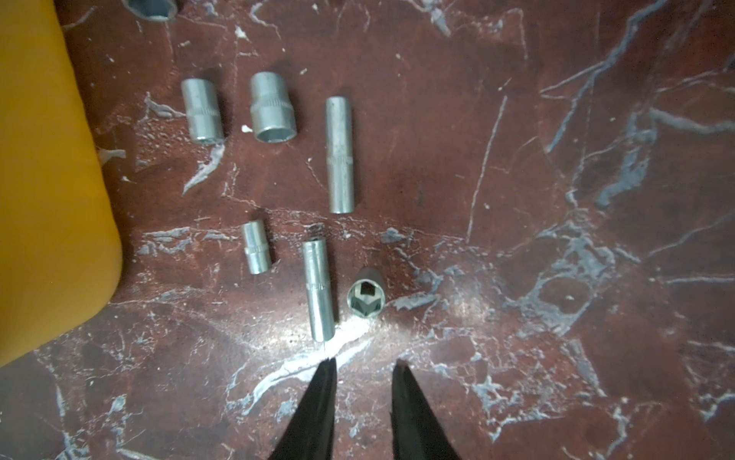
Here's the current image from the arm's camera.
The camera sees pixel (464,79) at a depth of 11.2cm.
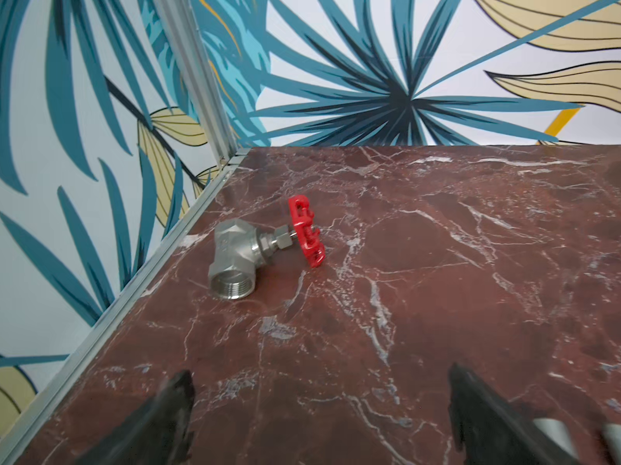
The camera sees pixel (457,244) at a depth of 24.3cm.
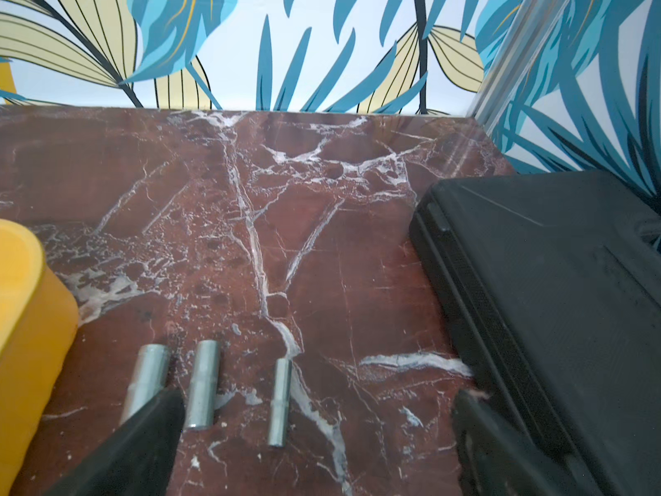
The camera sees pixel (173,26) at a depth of 32.9cm.
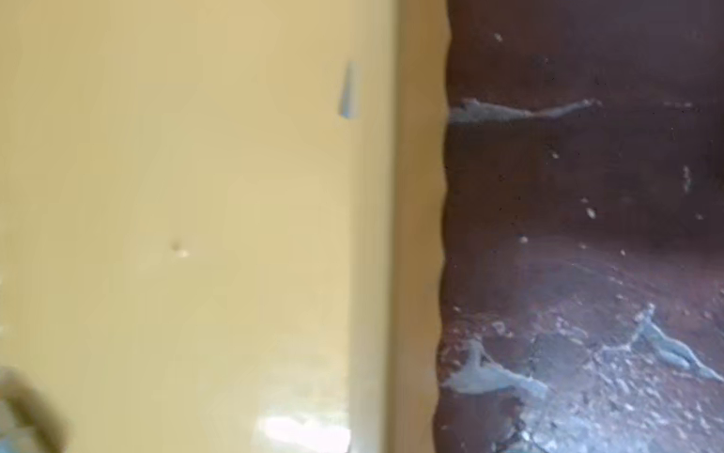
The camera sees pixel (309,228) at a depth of 16.5cm.
